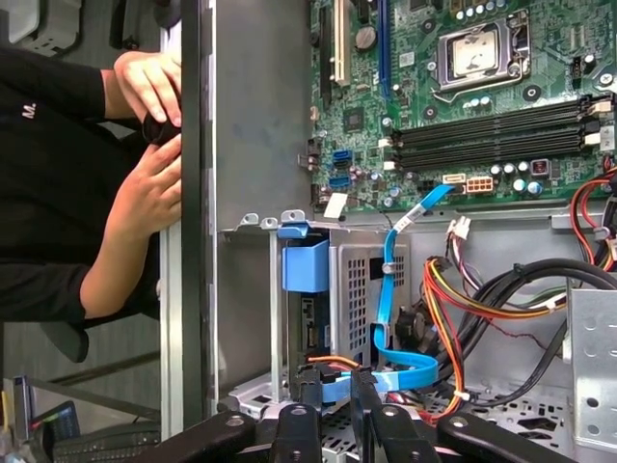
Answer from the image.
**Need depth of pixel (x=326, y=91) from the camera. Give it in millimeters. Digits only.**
374

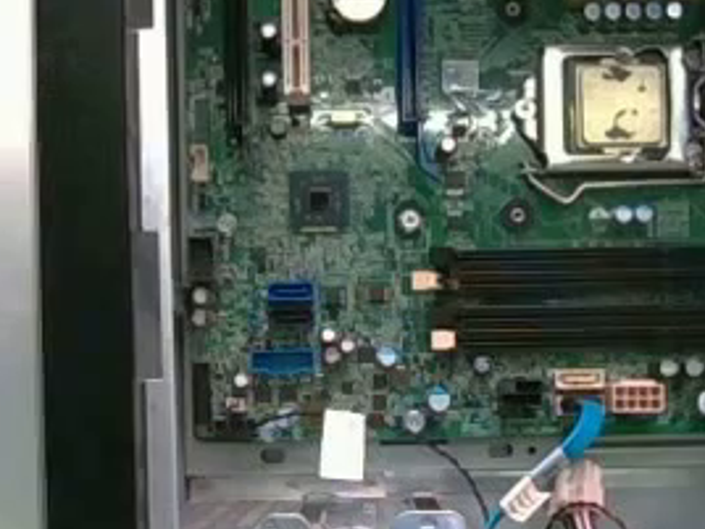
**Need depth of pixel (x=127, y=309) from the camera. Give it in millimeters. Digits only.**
224

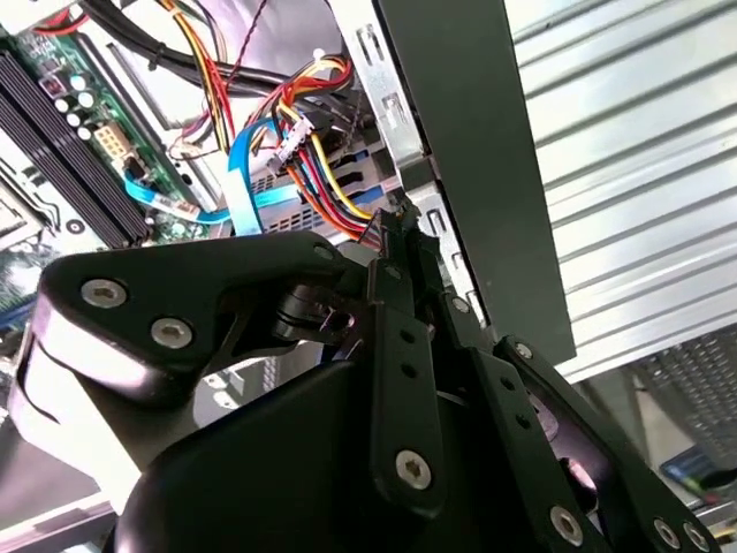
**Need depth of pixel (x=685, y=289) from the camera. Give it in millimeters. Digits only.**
452

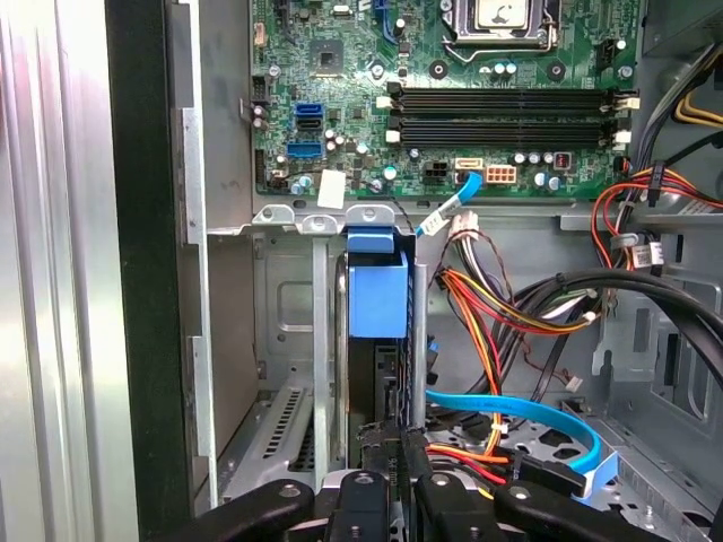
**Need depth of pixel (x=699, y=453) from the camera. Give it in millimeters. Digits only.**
229

